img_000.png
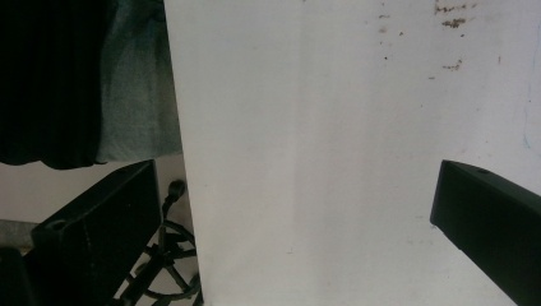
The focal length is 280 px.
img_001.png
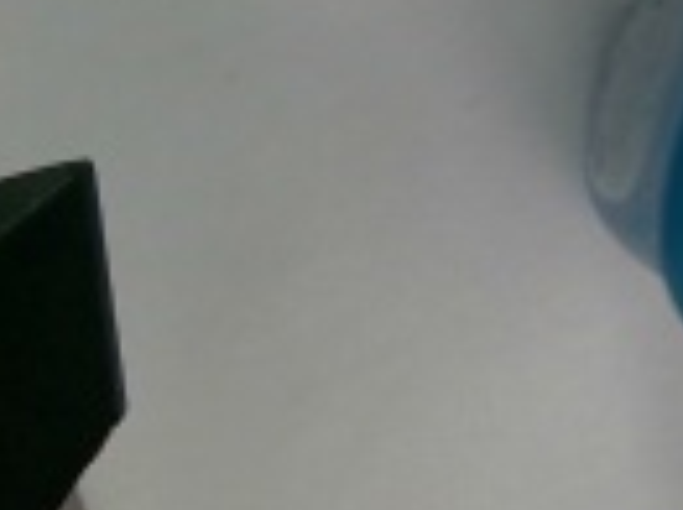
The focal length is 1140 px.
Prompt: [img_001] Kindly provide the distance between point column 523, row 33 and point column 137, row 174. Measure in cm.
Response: 11.2

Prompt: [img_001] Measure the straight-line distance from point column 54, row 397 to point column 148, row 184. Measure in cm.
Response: 23.6

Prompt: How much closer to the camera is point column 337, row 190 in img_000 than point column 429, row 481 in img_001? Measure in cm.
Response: 6.7

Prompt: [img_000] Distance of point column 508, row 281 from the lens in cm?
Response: 6.9

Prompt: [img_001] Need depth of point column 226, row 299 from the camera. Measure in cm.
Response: 32.8

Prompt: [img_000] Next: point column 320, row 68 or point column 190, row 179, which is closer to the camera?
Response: point column 320, row 68

